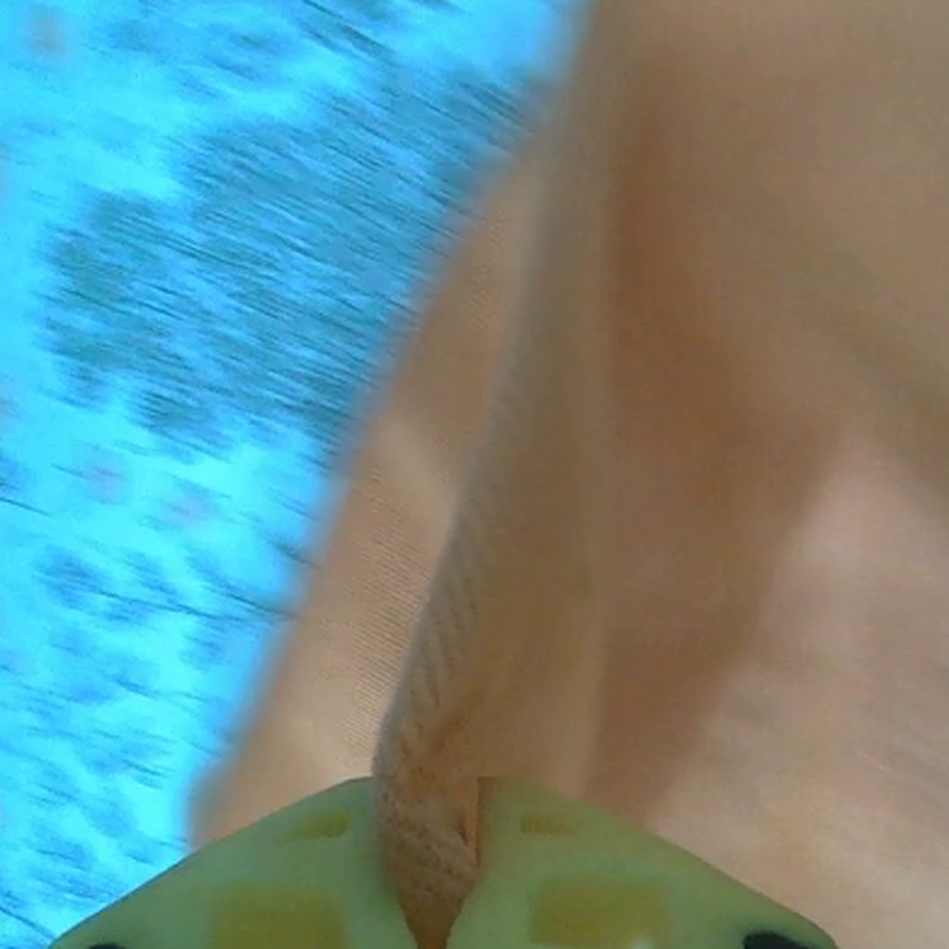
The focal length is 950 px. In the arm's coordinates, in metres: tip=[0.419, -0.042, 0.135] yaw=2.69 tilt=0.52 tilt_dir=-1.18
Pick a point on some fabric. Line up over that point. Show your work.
Fabric: pixel (763, 532)
Spot straight below the gripper: (629, 611)
Error right in the image ≈ 0.023 m
Error up in the image ≈ 0.016 m
Image right, in the arm's axes = (cos(yaw), sin(yaw)) = (cos(2.69), sin(2.69)) = (-0.900, 0.436)
Image up, in the arm's axes = (-sin(yaw), cos(yaw)) = (-0.436, -0.900)
Move = error right × image right + error up × image up = 0.023 × (-0.900, 0.436) + 0.016 × (-0.436, -0.900) = (-0.028, -0.004) m
Goal = tip + move = (0.419, -0.042) + (-0.028, -0.004) = (0.391, -0.046) m
Length of the move = √((-0.028)² + (-0.004)²) = 0.028 m
Already lined up (within 0.02 m)? 0.028 ≥ 0.02, so no
